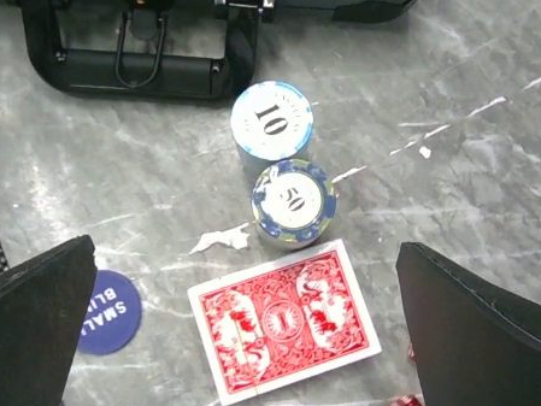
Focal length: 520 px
What distance is the spot at pixel (254, 69) from the camera at?
1. 155 mm 2. 695 mm 3. 73 mm 4. 328 mm
4.

When you look at this picture and think about how far things are from the camera, which would you say is nearer, the spot at pixel (351, 256) or the spot at pixel (86, 259)?
1. the spot at pixel (86, 259) 2. the spot at pixel (351, 256)
1.

the depth at the spot at pixel (404, 25)?
1. 331 mm 2. 594 mm
1.

Please tell me the depth of the spot at pixel (239, 48) as seen from the camera.
1. 66 mm 2. 181 mm 3. 299 mm 4. 109 mm
3.

Taking depth into account, what's the distance between the spot at pixel (239, 48) and the spot at pixel (404, 25)?
1. 238 mm 2. 511 mm 3. 1095 mm 4. 111 mm
4.

camera to the spot at pixel (359, 259) distance pls
1. 308 mm 2. 109 mm 3. 183 mm
1.

What depth would a depth sensor at the camera report for the spot at pixel (30, 390)?
1. 238 mm 2. 111 mm
2.

Roughly how far is the spot at pixel (351, 256) from the spot at pixel (359, 259) in the actual scene?
5 mm

